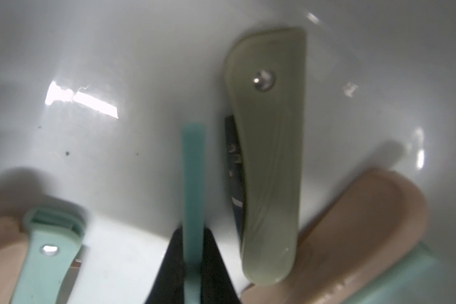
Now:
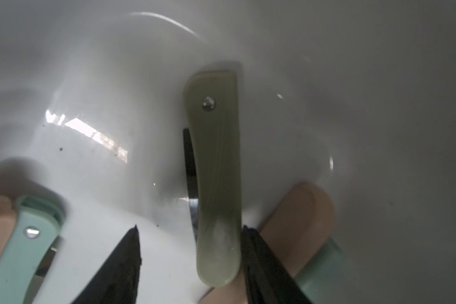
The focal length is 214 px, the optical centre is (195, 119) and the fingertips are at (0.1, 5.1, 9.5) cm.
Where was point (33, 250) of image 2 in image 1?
[54, 266]
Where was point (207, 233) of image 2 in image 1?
[256, 234]
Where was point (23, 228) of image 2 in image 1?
[39, 247]
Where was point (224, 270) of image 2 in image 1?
[275, 269]
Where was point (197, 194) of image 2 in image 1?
[243, 192]
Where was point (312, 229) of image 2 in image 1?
[400, 234]
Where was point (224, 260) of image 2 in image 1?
[275, 259]
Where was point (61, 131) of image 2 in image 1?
[64, 131]
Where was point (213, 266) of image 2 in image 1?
[261, 265]
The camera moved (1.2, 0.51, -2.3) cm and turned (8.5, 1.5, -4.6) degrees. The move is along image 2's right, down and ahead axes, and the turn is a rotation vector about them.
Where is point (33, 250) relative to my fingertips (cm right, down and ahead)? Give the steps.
Match in image 1: (54, 266)
Lens distortion: small
Corrected for the turn = (54, 266) rotated by (-8.5, -1.5, 4.6) degrees = (13, 308)
Shift in y = 308 − 250 = 58 px
Pixels from centre = 308 − 119 = 189 px
Depth = (focal length × move down − pixels from centre × move ahead) / shift = (214 × 0.51 − 189 × (-2.3)) / 58 = (109.14 − (-434.7)) / 58 = 543.84 / 58 = 9.4 cm
Right of the camera ≈ -7.1 cm
Down from the camera ≈ 5.3 cm
From the fingertips = (right, down, depth) − fingertips = (-7.1, 5.3, 9.4) − (0.1, 5.1, 9.5) = (-7.2, 0.2, -0.1) cm
Between the fingers? no
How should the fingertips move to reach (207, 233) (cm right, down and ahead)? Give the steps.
Match in image 1: (256, 234)
Lens distortion: small
Corrected for the turn = (256, 234) rotated by (-8.5, -1.5, 4.6) degrees = (244, 283)
Shift in y = 283 − 233 = 50 px
Pixels from centre = 283 − 119 = 164 px
Depth = (focal length × move down − pixels from centre × move ahead) / shift = (214 × 0.51 − 164 × (-2.3)) / 50 = (109.14 − (-377.2)) / 50 = 486.34 / 50 = 9.7 cm
Right of the camera ≈ 0.5 cm
Down from the camera ≈ 4.8 cm
From the fingertips = (right, down, depth) − fingertips = (0.5, 4.8, 9.7) − (0.1, 5.1, 9.5) = (0.4, -0.3, 0.2) cm
Between the fingers? yes
